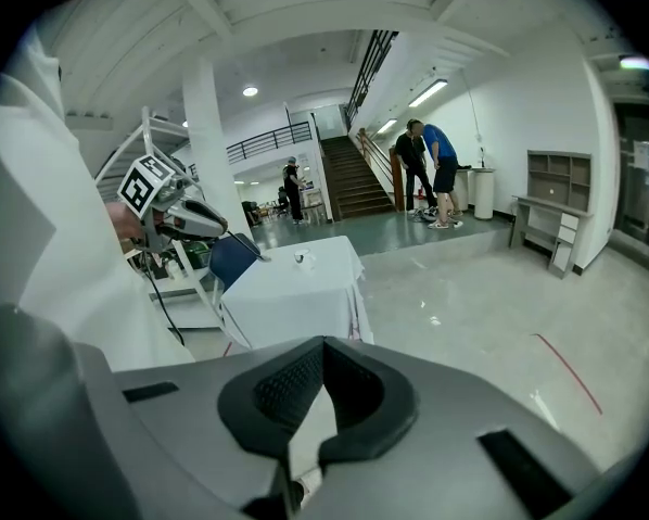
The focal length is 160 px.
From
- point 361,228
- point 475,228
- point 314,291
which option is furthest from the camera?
point 361,228

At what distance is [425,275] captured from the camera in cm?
154.9

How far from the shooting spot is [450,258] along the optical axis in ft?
5.36

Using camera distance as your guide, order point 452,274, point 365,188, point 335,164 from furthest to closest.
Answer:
point 335,164, point 365,188, point 452,274

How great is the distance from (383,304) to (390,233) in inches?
42.04

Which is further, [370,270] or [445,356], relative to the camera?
[370,270]

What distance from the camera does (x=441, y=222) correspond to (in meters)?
1.96

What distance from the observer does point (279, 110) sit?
4968mm

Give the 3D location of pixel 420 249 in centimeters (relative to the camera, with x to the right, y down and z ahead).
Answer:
(102.9, -11.6, 160.1)

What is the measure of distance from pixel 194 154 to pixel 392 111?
470.4 centimetres

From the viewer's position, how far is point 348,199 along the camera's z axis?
3.65 metres

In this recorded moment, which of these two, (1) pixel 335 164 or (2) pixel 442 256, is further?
(1) pixel 335 164

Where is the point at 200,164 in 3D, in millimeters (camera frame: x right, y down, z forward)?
(-1105, -841, 1130)

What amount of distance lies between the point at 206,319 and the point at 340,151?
572.9 centimetres

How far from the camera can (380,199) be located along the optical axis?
11.379 ft

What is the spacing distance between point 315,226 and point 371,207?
1.29m

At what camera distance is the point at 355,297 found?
612mm

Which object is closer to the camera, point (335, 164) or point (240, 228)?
point (240, 228)

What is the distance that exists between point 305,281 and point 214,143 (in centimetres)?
154.6

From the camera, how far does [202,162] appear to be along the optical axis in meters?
1.13

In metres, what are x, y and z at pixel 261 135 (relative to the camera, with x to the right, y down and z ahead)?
(-2.542, -4.936, 5.345)

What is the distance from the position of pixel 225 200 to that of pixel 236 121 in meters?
6.96

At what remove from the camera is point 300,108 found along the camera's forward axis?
15.971 ft
